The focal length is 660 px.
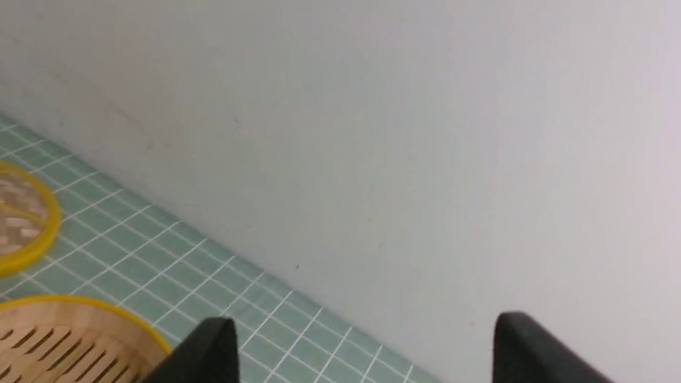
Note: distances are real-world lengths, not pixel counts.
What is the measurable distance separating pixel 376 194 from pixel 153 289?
29.9cm

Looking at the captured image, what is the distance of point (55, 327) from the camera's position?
2.246 ft

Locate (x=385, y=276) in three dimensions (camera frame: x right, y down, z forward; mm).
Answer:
(57, 110, 853)

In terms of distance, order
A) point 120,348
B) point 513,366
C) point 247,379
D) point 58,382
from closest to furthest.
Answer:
point 513,366 → point 58,382 → point 120,348 → point 247,379

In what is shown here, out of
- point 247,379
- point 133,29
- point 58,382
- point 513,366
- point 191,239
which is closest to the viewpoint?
point 513,366

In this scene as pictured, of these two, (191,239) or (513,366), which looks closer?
(513,366)

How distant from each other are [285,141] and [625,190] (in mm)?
394

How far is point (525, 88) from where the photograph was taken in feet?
2.24

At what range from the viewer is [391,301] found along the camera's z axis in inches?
33.99

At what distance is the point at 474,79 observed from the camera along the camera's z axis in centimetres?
69.8

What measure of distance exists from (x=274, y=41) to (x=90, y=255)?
0.35 meters

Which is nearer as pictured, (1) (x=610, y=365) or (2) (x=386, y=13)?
(2) (x=386, y=13)

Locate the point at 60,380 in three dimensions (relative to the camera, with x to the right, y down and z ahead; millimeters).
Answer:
(-270, 182, 640)

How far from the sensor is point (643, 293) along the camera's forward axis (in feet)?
2.37

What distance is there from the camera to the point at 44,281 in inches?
30.18

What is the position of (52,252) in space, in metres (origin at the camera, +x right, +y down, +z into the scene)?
(-0.351, 0.074, 0.808)

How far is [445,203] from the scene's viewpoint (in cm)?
77.6

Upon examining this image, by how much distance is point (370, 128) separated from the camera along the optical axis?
2.539 ft

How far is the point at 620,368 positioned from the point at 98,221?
0.68 m

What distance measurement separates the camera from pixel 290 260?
2.953ft

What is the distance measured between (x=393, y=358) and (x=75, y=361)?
402 millimetres

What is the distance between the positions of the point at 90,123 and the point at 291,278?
360 millimetres
